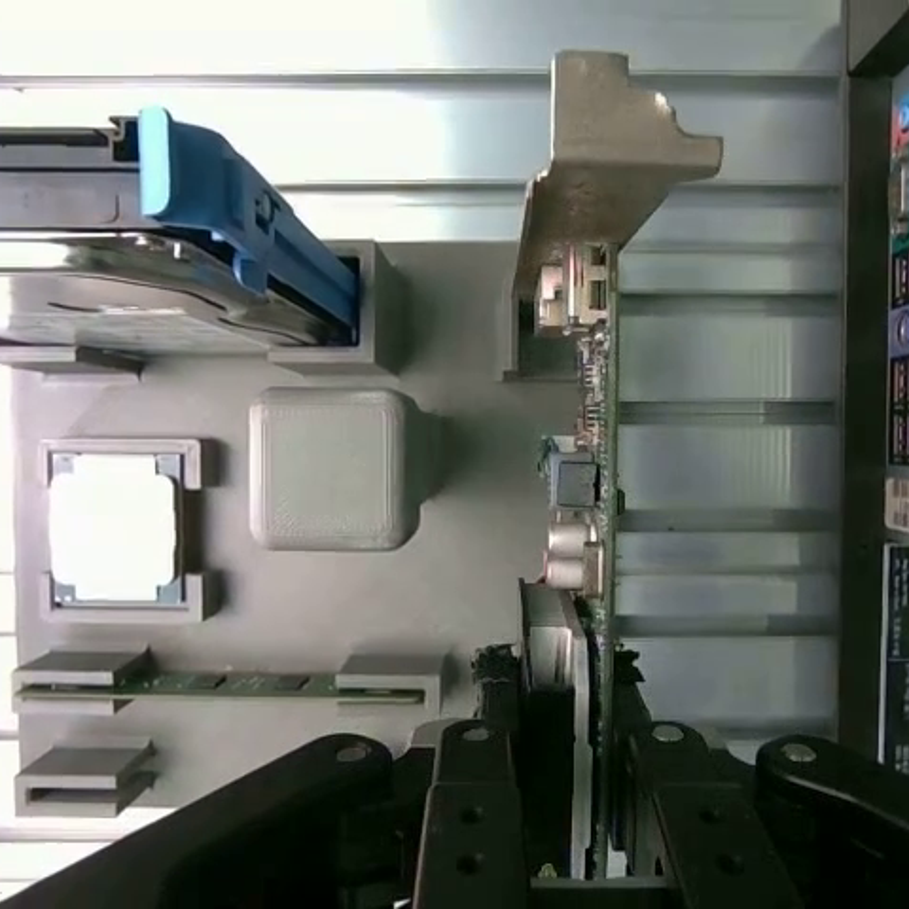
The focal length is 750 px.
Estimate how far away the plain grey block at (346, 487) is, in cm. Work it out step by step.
Real size ≈ 2.9 cm
Edge pixels: (346, 387), (346, 552)
Apparent size = 552 - 387 = 165 px
Distance from the camera = focal length * real size / apparent size = 750 * 2.9 / 165 = 13.2 cm
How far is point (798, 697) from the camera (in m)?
0.28
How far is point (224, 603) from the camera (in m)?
0.27
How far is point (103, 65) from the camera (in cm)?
27.2
